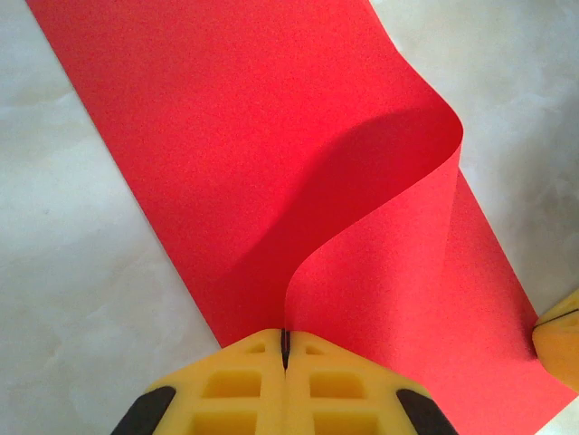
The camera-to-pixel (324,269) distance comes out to 4.1 inches.
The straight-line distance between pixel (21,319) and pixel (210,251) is 2.0 inches.
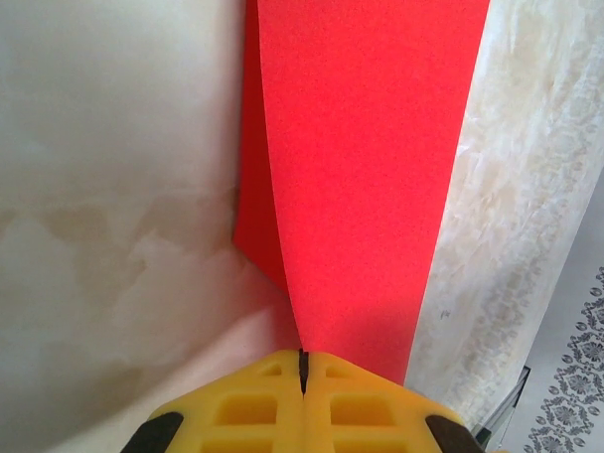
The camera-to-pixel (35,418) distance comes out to 2.9 inches.
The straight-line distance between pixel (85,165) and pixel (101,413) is 2.1 inches.
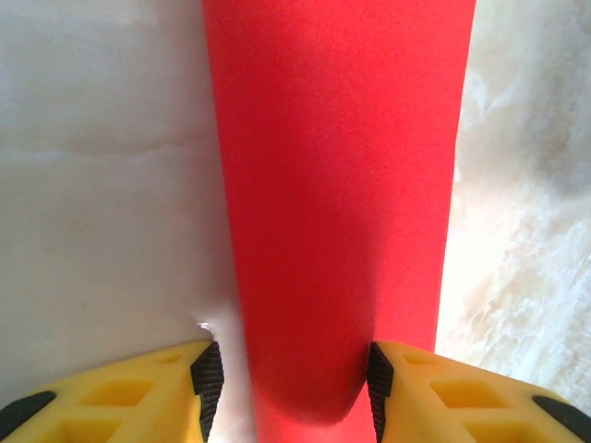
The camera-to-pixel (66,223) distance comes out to 2.6 inches.
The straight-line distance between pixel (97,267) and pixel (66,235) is 0.3 inches.
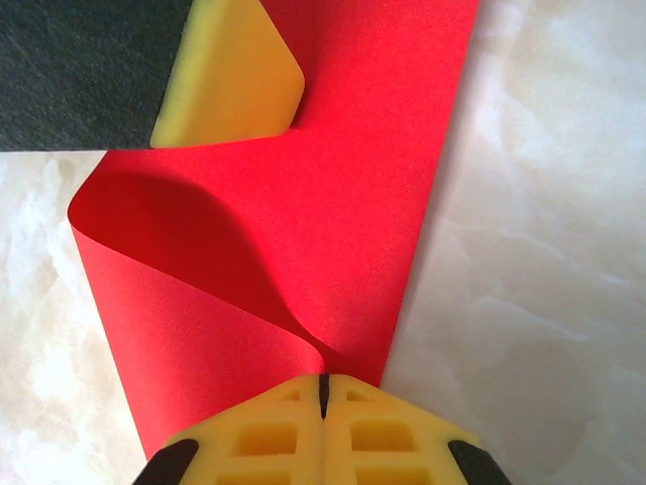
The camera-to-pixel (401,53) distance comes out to 3.6 inches.
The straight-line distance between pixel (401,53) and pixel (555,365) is 2.9 inches.
